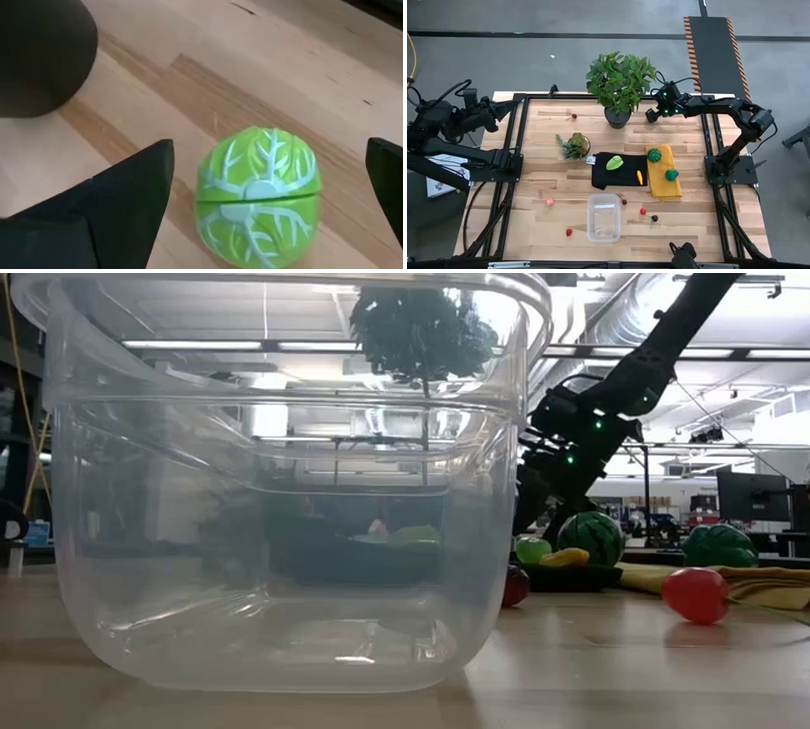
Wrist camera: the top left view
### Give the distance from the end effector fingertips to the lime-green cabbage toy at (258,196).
1.7 centimetres

